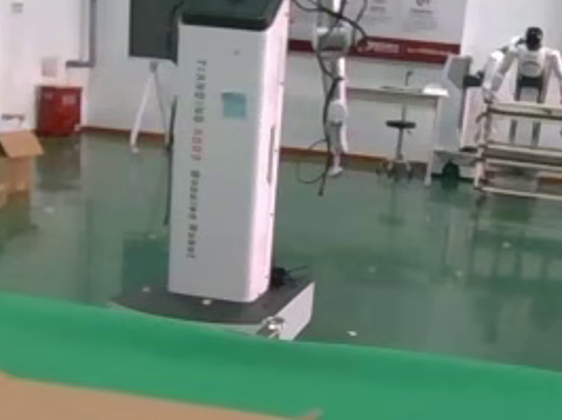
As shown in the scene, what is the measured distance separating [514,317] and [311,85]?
308.5 cm

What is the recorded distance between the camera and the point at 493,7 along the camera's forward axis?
666.8 cm

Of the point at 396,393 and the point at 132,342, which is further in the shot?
the point at 132,342

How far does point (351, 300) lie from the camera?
141.81 inches

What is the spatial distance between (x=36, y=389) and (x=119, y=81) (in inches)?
277.65

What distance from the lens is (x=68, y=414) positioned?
0.628m

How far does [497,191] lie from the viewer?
20.297 ft

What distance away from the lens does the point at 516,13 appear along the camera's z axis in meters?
6.625

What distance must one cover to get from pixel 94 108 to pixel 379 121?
256.0 centimetres

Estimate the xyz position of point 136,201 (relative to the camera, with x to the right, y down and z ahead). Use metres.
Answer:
(-0.931, -0.043, 5.566)

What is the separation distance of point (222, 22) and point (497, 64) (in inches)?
168.61

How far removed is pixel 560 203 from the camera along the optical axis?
239.24 inches

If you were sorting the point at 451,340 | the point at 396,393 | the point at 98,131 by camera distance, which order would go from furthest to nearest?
the point at 98,131, the point at 451,340, the point at 396,393

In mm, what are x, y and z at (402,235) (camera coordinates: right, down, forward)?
(713, 151, 4815)

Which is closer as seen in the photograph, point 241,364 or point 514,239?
point 241,364

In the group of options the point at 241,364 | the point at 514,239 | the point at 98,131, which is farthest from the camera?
the point at 98,131

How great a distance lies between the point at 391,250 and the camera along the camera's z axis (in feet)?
14.713

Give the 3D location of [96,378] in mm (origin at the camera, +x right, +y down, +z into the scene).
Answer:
(-157, 145, 714)

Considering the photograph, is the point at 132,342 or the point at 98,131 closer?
the point at 132,342

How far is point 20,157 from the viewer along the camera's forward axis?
5.494 metres

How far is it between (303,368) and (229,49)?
1.900m

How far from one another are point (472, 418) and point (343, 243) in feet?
12.685

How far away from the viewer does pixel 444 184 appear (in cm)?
640.6
